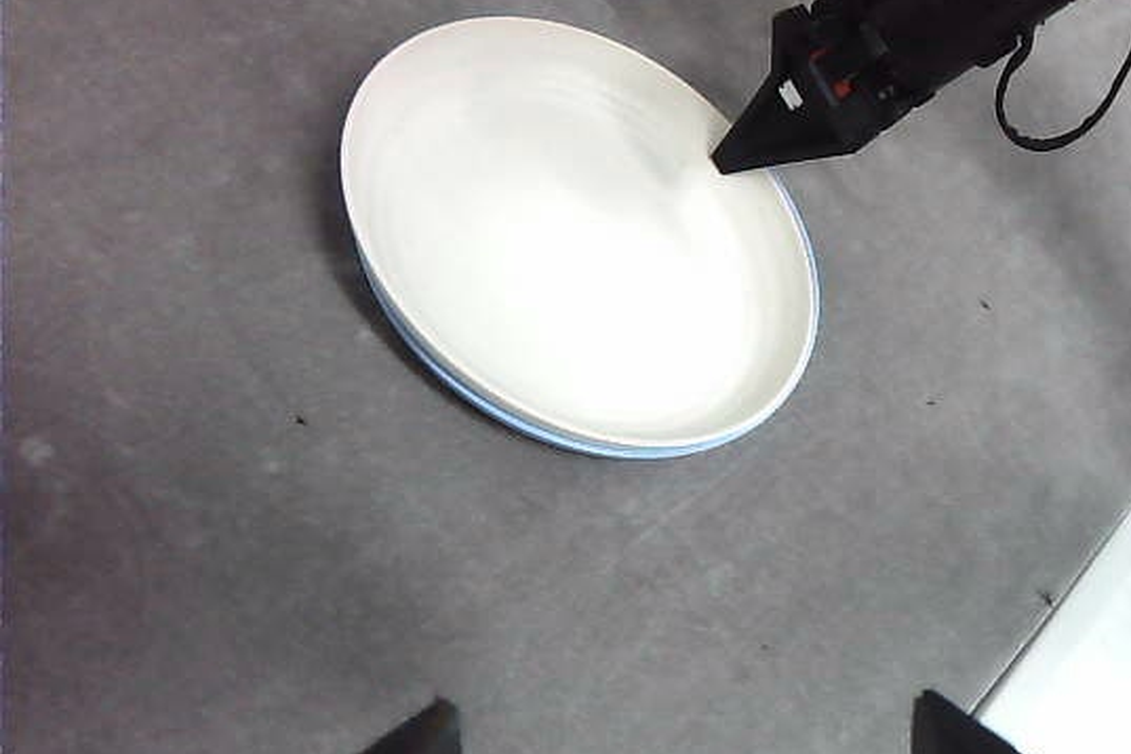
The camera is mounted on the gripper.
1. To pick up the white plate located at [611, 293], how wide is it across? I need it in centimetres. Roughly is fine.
21
